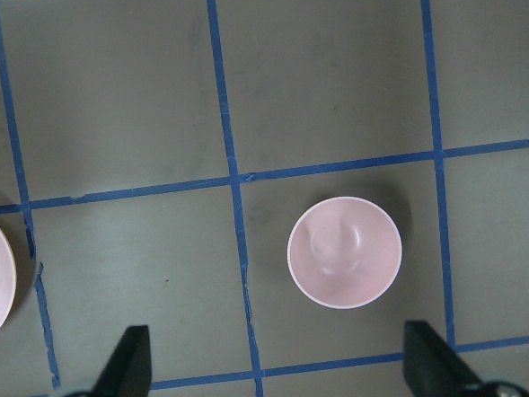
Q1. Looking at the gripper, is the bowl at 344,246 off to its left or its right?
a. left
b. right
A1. b

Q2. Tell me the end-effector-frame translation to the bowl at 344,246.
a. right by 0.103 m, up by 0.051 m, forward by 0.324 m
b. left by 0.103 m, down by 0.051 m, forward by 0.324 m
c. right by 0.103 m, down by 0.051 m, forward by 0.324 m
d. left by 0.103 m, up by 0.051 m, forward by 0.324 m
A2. c

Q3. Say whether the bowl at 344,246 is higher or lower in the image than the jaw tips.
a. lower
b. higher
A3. b

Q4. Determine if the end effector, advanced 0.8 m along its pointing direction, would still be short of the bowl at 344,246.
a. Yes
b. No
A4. b

